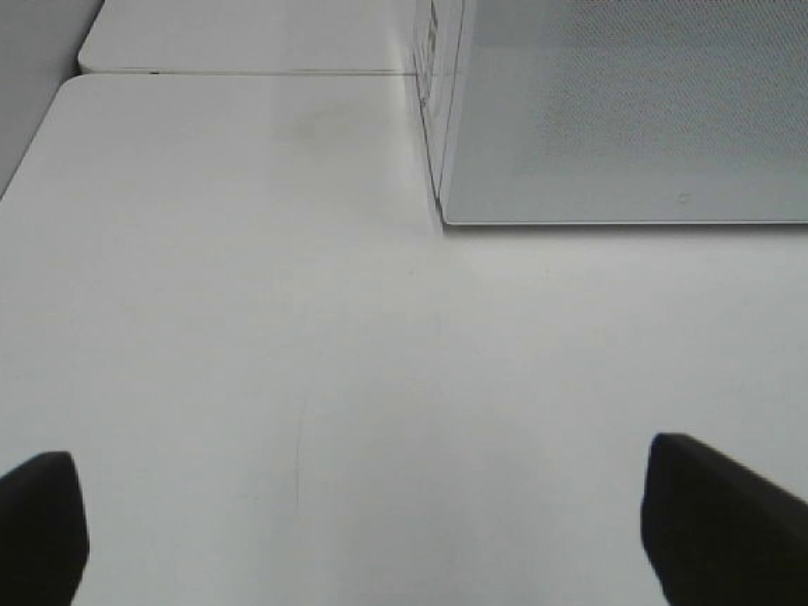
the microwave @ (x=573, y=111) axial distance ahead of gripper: 36.6 centimeters.
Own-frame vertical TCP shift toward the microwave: Up.
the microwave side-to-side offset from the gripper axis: 14.6 centimeters right.
